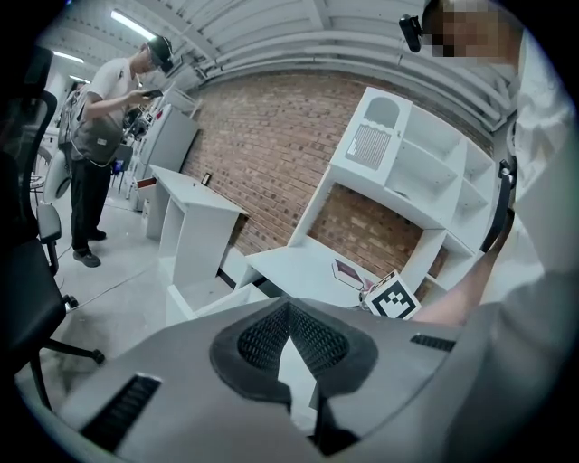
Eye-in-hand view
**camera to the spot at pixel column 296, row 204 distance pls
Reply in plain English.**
It's 107.7 centimetres away.

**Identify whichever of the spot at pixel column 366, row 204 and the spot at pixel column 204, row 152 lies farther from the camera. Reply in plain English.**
The spot at pixel column 204, row 152 is more distant.

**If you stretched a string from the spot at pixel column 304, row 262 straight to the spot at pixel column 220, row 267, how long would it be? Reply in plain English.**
Just about 101.4 centimetres.

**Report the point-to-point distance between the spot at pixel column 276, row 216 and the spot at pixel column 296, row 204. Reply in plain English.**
Just about 19.6 centimetres.

